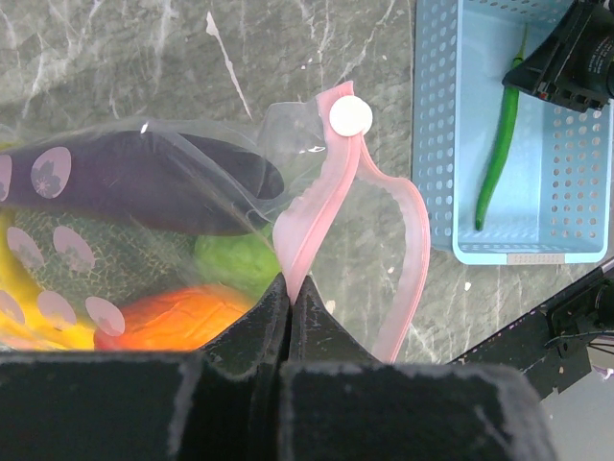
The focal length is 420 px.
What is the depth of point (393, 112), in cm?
44.4
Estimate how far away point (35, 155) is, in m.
0.21
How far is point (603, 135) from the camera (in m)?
0.45
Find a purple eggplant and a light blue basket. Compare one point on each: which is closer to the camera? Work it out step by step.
Purple eggplant: at (118, 177), depth ~ 19.3 cm
Light blue basket: at (547, 213), depth ~ 51.0 cm
Depths: 19.3 < 51.0
Closer to the camera: purple eggplant
